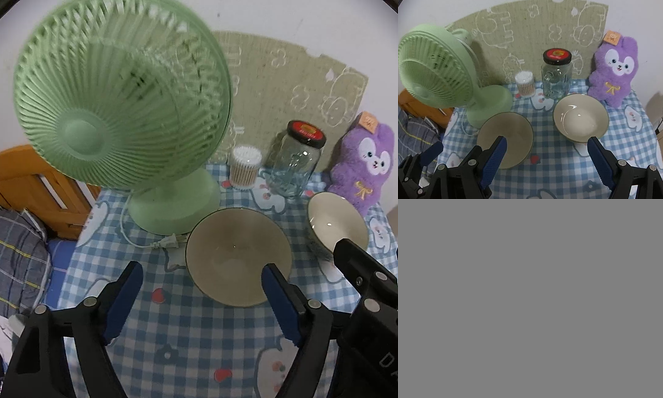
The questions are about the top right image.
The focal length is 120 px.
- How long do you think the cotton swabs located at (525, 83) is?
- Looks like 8.1 centimetres.
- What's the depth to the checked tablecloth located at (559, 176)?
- The depth is 23.3 centimetres.
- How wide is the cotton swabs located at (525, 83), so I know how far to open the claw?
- It's about 5.2 centimetres across.
